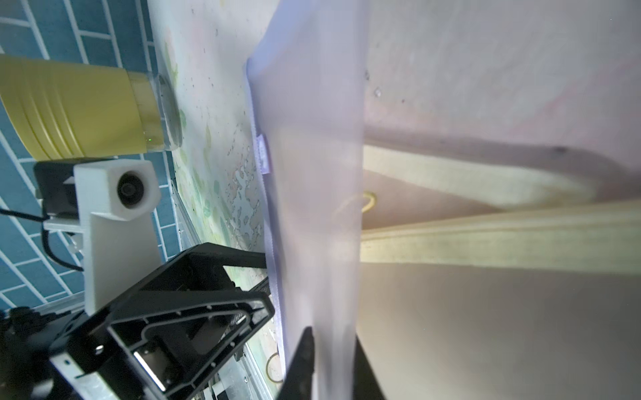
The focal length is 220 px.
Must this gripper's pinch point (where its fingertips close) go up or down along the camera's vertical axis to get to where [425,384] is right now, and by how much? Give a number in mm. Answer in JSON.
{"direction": "down", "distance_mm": 20}

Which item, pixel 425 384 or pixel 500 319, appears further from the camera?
pixel 425 384

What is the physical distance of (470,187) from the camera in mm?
66

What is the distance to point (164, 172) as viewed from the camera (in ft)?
1.698

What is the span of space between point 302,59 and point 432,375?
135 millimetres

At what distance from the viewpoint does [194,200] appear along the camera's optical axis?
1.274ft

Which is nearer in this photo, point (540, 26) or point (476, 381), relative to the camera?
point (540, 26)

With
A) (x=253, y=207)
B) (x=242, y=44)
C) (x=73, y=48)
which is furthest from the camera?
(x=73, y=48)

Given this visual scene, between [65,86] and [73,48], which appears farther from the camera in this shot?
[73,48]

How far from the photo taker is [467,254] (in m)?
0.071

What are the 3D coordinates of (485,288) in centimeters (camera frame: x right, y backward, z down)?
(5.0, -7.0, 2.3)

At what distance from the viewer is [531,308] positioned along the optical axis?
0.204 ft

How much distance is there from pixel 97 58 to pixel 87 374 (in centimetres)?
45.8

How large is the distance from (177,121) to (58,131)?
0.404 feet

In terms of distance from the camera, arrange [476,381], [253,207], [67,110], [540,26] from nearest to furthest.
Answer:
1. [540,26]
2. [476,381]
3. [253,207]
4. [67,110]

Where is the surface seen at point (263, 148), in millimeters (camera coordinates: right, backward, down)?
(-38, -145, -35)

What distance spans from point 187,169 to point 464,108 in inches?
15.89

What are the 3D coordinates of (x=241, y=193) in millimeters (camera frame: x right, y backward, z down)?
(-77, -211, -12)

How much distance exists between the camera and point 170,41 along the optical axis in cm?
26.6

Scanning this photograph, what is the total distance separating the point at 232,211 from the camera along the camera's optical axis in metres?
0.243

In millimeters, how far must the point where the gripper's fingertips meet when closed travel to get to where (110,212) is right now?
133

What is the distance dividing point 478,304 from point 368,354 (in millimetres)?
71

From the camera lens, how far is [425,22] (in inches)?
2.56

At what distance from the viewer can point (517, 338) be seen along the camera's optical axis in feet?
0.218

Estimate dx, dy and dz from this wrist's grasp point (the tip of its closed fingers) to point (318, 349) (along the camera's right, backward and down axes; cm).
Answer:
(-0.3, -1.8, 1.6)

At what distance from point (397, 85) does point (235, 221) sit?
0.211 meters

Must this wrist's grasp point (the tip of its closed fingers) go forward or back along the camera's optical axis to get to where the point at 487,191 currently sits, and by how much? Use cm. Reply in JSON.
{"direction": "back", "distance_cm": 3.2}
